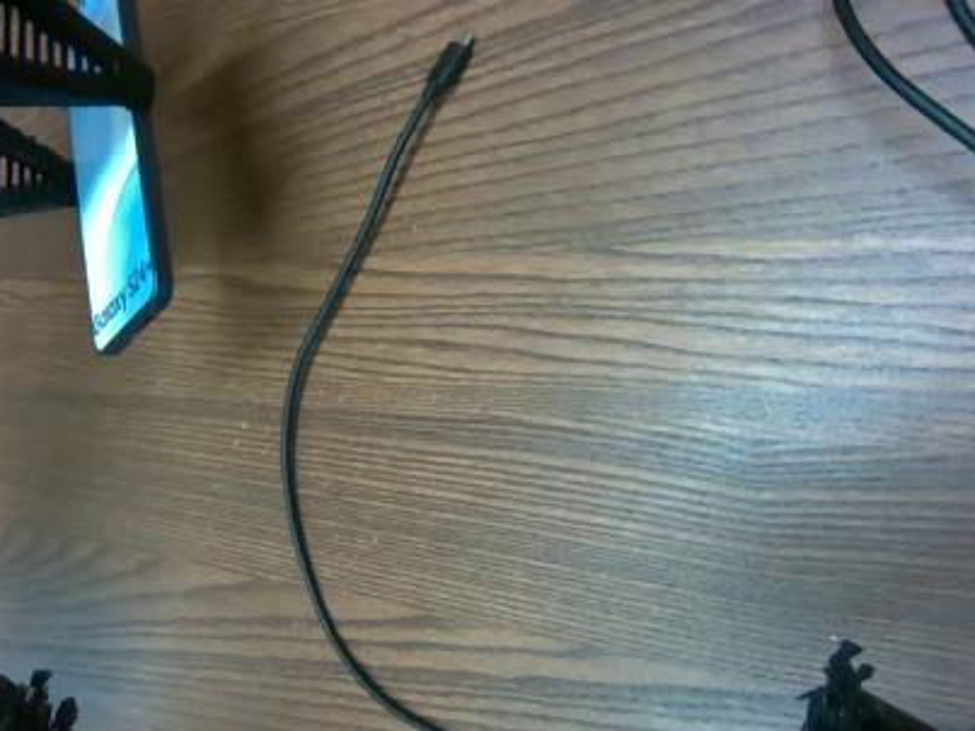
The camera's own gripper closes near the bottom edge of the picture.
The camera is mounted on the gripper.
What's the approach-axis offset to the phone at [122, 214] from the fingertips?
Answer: 0.244 m
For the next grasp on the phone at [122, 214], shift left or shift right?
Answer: left
